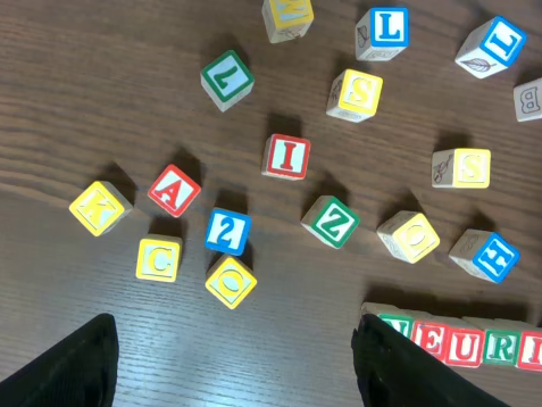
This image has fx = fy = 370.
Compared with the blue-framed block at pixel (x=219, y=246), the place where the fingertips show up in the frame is lower.
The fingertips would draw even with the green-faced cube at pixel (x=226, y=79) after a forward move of 214 millimeters.
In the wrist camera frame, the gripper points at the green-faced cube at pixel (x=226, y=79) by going up.
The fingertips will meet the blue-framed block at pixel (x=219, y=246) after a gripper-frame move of 9 millimeters to the left, 77 millimeters down and 163 millimeters forward.
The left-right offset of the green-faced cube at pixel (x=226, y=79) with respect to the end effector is 5 millimeters to the left.
